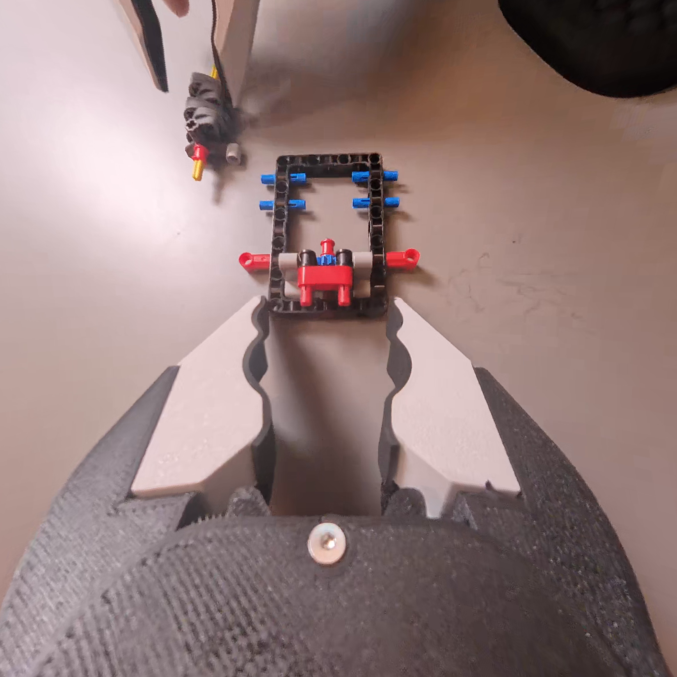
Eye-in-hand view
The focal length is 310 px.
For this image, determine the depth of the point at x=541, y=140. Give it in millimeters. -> About 175 millimetres
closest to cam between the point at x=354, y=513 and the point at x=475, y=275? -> The point at x=354, y=513
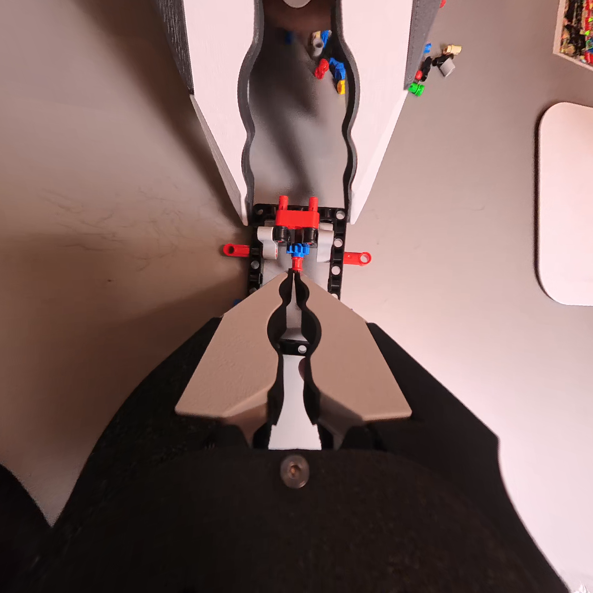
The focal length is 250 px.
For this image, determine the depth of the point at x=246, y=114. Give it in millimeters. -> About 114 millimetres
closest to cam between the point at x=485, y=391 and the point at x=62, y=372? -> The point at x=62, y=372
